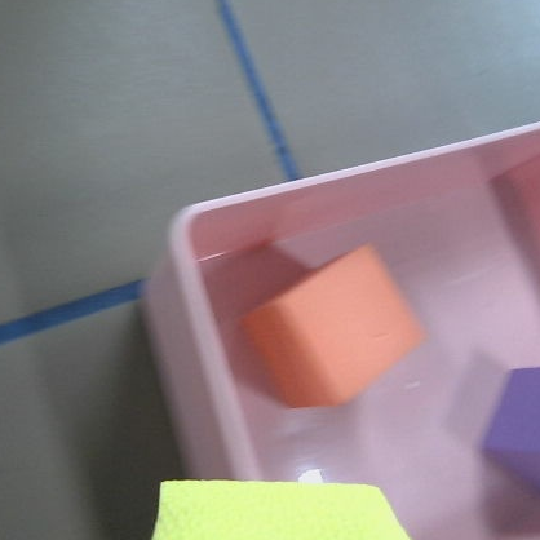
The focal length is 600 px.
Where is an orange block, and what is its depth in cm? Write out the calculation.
Pixel: (344, 324)
Edges: (271, 373), (401, 293)
Size in pixels = sqrt((401 - 271)**2 + (373 - 293)**2) = 153 px
Real size ~ 8.2 cm
Distance = focal length * real size / size in pixels = 600 * 8.2 / 153 = 32.2 cm
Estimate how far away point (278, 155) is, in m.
0.40
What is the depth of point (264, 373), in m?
0.34
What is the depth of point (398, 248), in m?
0.40
